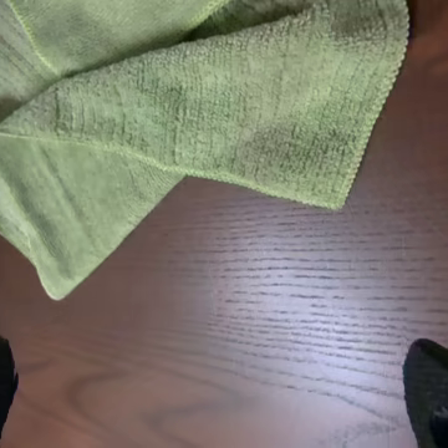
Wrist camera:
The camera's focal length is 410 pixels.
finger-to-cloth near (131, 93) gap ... 161 millimetres
